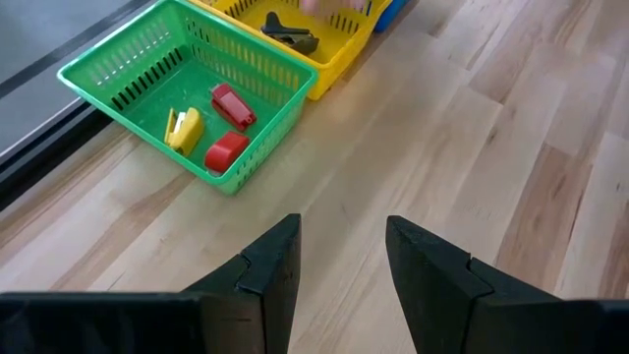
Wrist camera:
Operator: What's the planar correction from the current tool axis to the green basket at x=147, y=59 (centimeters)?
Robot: 15 centimeters left / 6 centimeters up.
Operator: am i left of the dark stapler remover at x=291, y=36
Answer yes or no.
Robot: No.
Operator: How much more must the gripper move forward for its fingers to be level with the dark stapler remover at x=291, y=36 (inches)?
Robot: About 9 inches.
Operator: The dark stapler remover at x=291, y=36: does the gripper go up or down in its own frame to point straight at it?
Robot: Up.
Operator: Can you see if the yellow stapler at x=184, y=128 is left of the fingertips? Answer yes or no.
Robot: Yes.
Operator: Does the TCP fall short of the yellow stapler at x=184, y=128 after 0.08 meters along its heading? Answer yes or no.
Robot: Yes.
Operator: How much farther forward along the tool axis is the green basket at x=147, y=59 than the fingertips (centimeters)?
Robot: About 19 centimeters.
